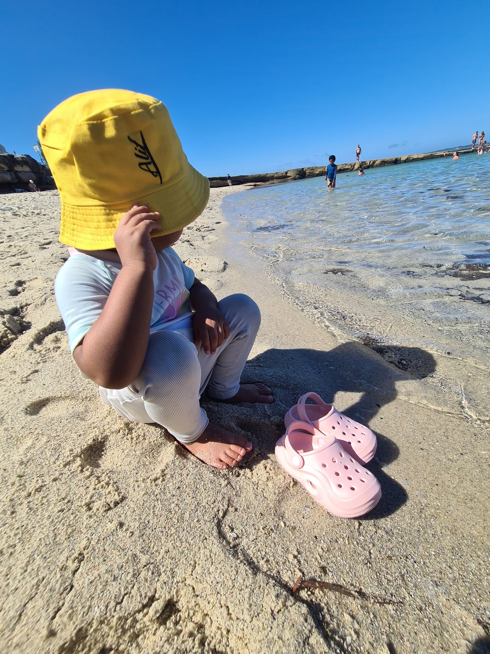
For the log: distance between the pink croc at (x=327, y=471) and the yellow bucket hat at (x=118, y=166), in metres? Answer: 0.458
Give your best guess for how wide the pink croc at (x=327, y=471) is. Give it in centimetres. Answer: 7.2
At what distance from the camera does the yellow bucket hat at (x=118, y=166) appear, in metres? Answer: 0.466
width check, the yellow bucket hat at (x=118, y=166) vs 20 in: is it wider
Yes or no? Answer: no
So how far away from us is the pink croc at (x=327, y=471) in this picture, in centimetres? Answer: 51.6
